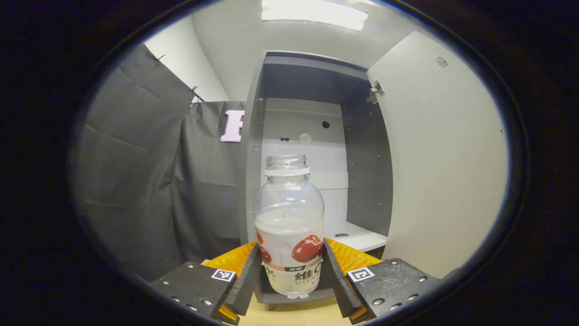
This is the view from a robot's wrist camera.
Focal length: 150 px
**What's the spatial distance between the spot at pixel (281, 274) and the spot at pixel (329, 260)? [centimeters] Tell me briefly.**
roughly 4.4 cm

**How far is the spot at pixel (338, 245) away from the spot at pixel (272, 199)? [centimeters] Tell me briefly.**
Around 7.9 cm.

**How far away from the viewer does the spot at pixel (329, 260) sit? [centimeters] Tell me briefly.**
That's 9.0 cm.

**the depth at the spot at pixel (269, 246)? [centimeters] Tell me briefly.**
It's about 9.5 cm away.

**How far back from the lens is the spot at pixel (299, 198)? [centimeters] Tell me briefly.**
Around 10.1 cm.

